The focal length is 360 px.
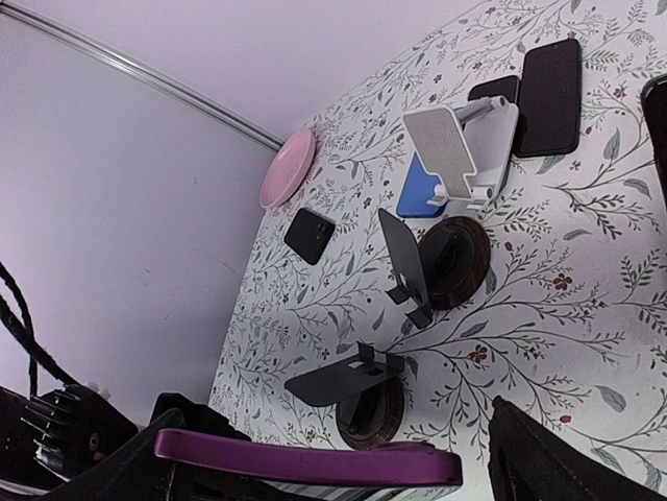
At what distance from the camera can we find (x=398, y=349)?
1.108 feet

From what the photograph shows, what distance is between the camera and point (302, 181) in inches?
27.94

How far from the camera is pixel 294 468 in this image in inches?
2.31

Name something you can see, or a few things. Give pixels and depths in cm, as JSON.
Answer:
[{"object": "white stand", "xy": [459, 157], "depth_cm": 28.3}, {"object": "blue phone", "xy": [417, 193], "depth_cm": 39.8}]

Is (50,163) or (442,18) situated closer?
(442,18)

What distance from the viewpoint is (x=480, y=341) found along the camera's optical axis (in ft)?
0.878

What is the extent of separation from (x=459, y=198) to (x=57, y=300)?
763mm

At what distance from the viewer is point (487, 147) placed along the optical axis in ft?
1.039

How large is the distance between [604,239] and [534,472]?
0.214m

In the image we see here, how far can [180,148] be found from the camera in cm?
79.7

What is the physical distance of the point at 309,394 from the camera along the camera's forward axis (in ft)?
0.941

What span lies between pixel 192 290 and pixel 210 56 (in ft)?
1.765

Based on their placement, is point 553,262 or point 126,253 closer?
point 553,262

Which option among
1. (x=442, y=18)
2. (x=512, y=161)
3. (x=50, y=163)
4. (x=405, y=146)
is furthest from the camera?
(x=50, y=163)

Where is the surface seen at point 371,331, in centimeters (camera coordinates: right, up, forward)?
(4.0, -9.0, 38.0)

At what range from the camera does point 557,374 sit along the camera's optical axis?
204 millimetres

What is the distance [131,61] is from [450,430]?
98.5cm

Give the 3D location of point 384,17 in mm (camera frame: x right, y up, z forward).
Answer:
(85, 402, 524)
